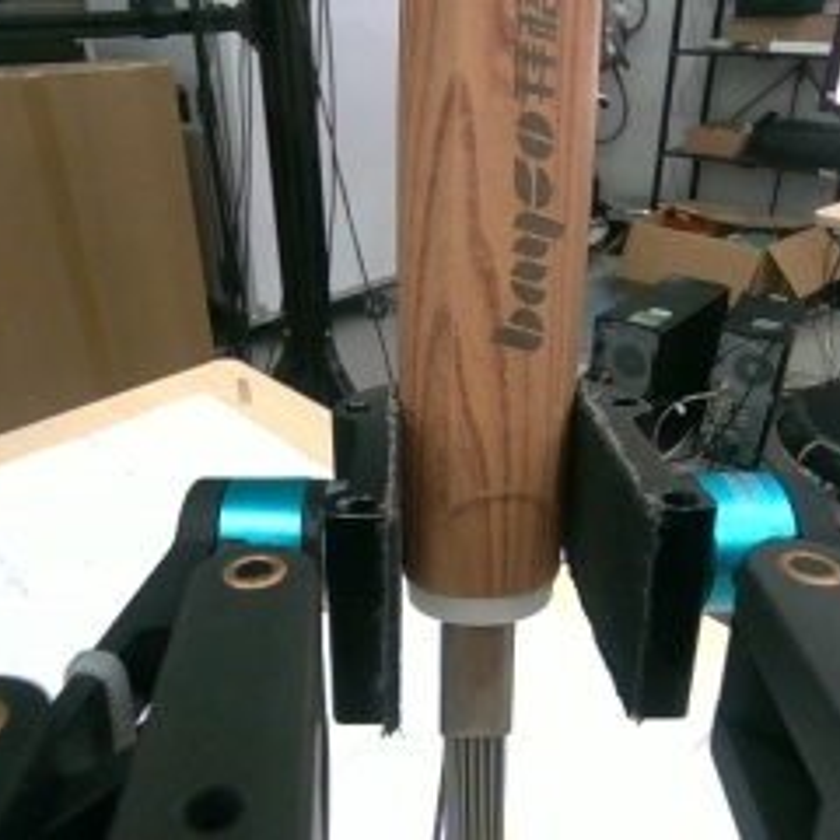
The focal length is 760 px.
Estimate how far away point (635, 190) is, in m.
3.391
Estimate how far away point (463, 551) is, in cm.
9.5
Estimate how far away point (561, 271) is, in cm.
9.0
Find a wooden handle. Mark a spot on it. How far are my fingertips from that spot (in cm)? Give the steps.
Where the fingertips would meet: pixel (465, 463), depth: about 11.2 cm
Wooden handle: pixel (498, 278), depth: about 8.8 cm
Ahead = object depth - fingertip depth = 8.8 - 11.2 = -2.4 cm
Right of the fingertips: about 0.2 cm
Down from the fingertips: about -2.3 cm
Distance = sqrt(ahead^2 + right^2 + down^2) = sqrt((-2.4)^2 + 0.2^2 + (-2.3)^2) = 3.3 cm
